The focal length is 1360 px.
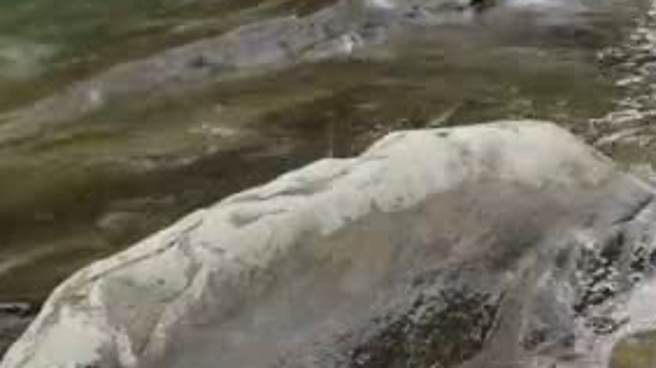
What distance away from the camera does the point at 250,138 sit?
8752mm

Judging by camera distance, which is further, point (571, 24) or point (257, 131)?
point (571, 24)

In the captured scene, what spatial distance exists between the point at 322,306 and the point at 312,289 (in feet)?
0.24

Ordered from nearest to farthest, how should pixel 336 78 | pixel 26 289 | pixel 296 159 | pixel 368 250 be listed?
pixel 368 250
pixel 26 289
pixel 296 159
pixel 336 78

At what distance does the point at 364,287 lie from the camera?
16.6ft

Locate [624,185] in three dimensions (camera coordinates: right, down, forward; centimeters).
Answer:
(134, 0, 604)

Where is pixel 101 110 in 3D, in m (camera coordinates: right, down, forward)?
(-1.60, -0.51, 9.88)

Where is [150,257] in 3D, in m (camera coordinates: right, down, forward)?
(-0.65, 0.27, 5.04)

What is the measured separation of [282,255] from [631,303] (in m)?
1.50

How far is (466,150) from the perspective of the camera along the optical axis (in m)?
5.65

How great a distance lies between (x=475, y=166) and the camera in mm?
5596

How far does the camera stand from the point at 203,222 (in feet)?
17.2

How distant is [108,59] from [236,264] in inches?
249

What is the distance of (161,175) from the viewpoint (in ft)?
26.5

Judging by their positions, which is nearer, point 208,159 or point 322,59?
point 208,159

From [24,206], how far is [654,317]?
3.80 metres

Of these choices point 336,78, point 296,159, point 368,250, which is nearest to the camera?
point 368,250

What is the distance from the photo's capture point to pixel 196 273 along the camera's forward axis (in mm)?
4959

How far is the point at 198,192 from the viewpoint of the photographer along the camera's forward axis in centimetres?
776

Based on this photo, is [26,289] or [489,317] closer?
[489,317]

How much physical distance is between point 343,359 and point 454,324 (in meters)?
0.53

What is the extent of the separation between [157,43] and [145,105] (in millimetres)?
1629

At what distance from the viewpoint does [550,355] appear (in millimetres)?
5148
